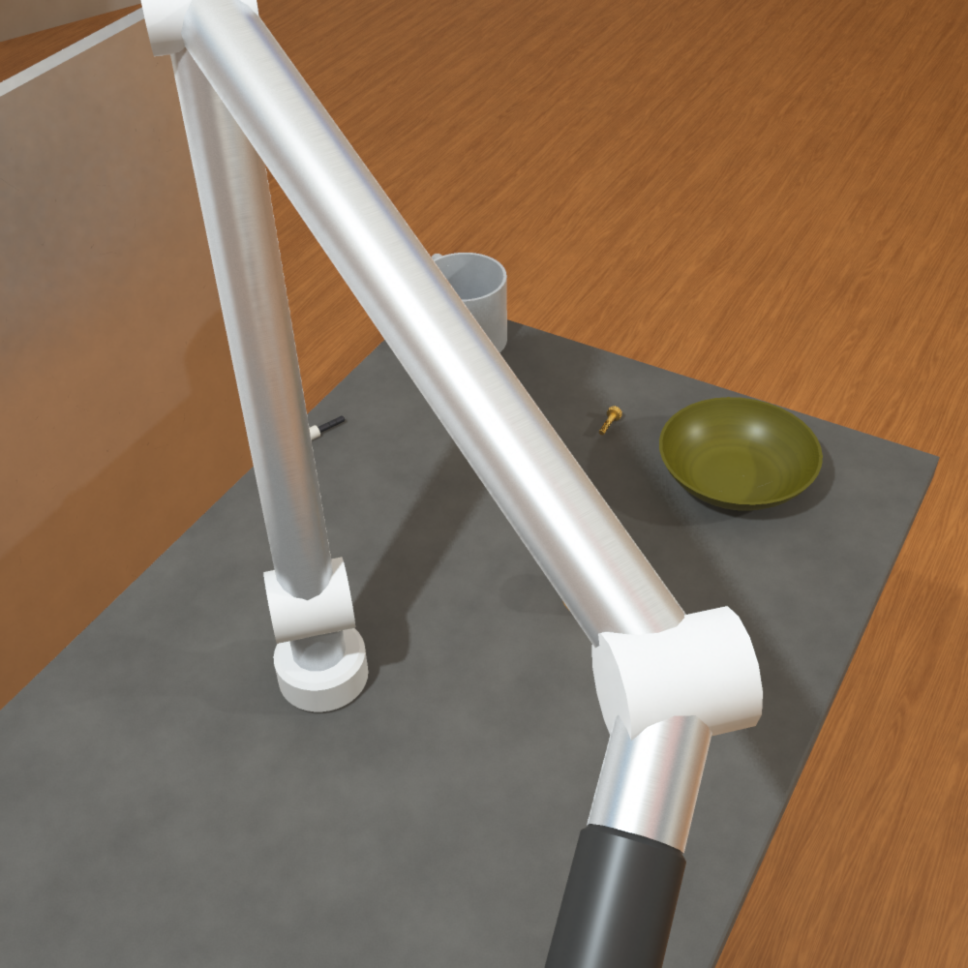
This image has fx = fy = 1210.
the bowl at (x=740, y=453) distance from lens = 113.5 cm
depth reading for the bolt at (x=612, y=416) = 116.9 cm
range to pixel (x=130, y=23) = 114.7 cm
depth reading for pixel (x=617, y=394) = 120.9 cm
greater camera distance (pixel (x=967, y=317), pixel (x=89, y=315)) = pixel (x=967, y=317)
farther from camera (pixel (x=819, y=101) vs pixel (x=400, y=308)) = pixel (x=819, y=101)
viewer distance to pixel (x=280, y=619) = 86.7 cm
